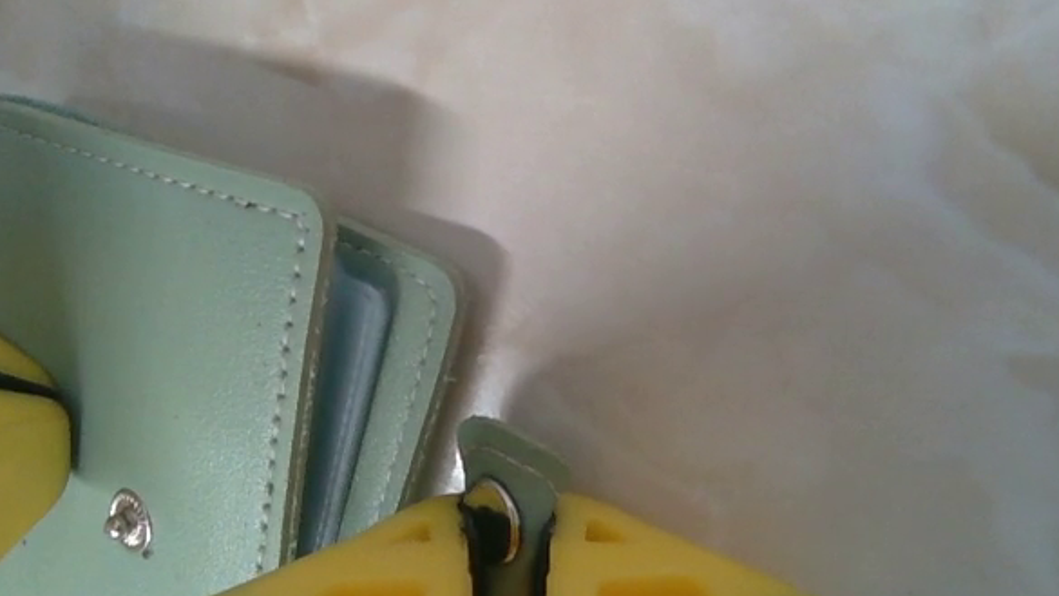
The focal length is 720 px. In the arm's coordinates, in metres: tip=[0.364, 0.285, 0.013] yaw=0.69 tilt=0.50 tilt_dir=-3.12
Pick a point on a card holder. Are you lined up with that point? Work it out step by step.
Card holder: pixel (247, 346)
Spot straight below the gripper: (512, 534)
Error right in the image ≈ -0.027 m
Error up in the image ≈ 0.027 m
Image right, in the arm's axes = (cos(yaw), sin(yaw)) = (cos(0.69), sin(0.69)) = (0.771, 0.637)
Image up, in the arm's axes = (-sin(yaw), cos(yaw)) = (-0.637, 0.771)
Move = error right × image right + error up × image up = -0.027 × (0.771, 0.637) + 0.027 × (-0.637, 0.771) = (-0.038, 0.004) m
Goal = tip + move = (0.364, 0.285) + (-0.038, 0.004) = (0.326, 0.289) m
Length of the move = √((-0.038)² + 0.004²) = 0.038 m
Lined up (within 0.02 m)? 0.038 ≥ 0.02, so no
